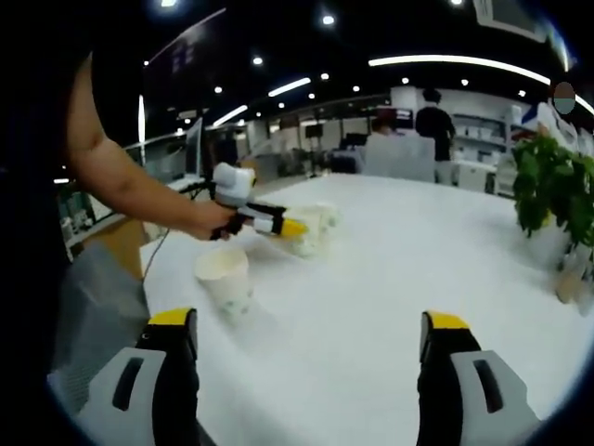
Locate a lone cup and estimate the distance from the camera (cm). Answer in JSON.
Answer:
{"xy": [225, 275], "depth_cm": 19.8}

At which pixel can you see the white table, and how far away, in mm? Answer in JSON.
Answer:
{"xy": [390, 279], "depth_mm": 302}

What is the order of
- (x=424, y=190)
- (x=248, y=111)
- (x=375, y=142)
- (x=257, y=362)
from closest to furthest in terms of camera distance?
(x=257, y=362)
(x=424, y=190)
(x=375, y=142)
(x=248, y=111)

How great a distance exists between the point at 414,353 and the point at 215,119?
6377mm

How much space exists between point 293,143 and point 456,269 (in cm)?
567.2

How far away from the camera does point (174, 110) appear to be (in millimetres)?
3551

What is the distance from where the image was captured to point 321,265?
36.5 cm

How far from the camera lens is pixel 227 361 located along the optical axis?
7.28 inches

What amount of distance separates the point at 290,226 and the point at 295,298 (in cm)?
12.8

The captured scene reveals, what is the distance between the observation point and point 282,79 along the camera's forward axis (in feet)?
12.03

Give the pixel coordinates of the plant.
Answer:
(553, 190)

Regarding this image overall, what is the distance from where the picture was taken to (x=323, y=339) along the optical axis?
0.705 feet

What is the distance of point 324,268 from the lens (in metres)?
0.36

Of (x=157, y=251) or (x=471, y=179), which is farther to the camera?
(x=471, y=179)

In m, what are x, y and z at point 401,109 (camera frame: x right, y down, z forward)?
(1.460, -1.785, 2.373)

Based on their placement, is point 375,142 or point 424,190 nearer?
point 424,190

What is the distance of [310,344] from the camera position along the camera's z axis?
0.689 ft

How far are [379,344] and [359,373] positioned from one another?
47 mm

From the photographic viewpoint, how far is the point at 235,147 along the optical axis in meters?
5.22

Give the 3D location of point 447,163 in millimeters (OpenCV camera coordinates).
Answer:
(1630, -720, 1751)
